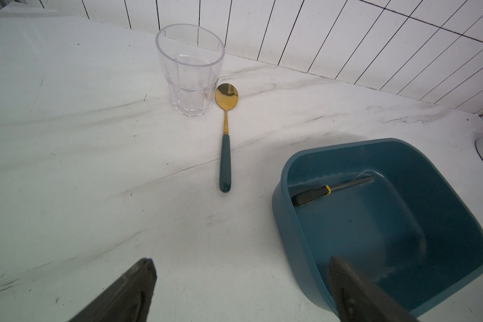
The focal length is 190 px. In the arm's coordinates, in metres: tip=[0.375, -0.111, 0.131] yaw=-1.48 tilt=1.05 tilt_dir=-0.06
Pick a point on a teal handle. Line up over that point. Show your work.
Teal handle: pixel (226, 144)
Going straight down, the gripper lands at: (207, 275)
Offset right in the image: about 0.014 m
Offset up in the image: about 0.151 m
Image right, in the arm's axes = (cos(yaw), sin(yaw)) = (cos(-1.48), sin(-1.48)) = (0.091, -0.996)
Image up, in the arm's axes = (-sin(yaw), cos(yaw)) = (0.996, 0.091)
Move = offset right * image right + offset up * image up = 0.014 * (0.091, -0.996) + 0.151 * (0.996, 0.091) = (0.152, 0.000) m
Target = tip + move = (0.375, -0.111) + (0.152, 0.000) = (0.527, -0.111) m
Distance to move = sqrt(0.152^2 + 0.000^2) = 0.152 m
Lined up to begin with (within 0.02 m)? 0.152 >= 0.02, so no
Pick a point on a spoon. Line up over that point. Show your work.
Spoon: pixel (226, 96)
Going straight down, the gripper lands at: (207, 275)
Offset right in the image: about 0.009 m
Offset up in the image: about 0.236 m
Image right, in the arm's axes = (cos(yaw), sin(yaw)) = (cos(-1.48), sin(-1.48)) = (0.091, -0.996)
Image up, in the arm's axes = (-sin(yaw), cos(yaw)) = (0.996, 0.091)
Move = offset right * image right + offset up * image up = 0.009 * (0.091, -0.996) + 0.236 * (0.996, 0.091) = (0.236, 0.013) m
Target = tip + move = (0.375, -0.111) + (0.236, 0.013) = (0.611, -0.098) m
Distance to move = sqrt(0.236^2 + 0.013^2) = 0.236 m
Lined up to begin with (within 0.02 m)? 0.236 >= 0.02, so no
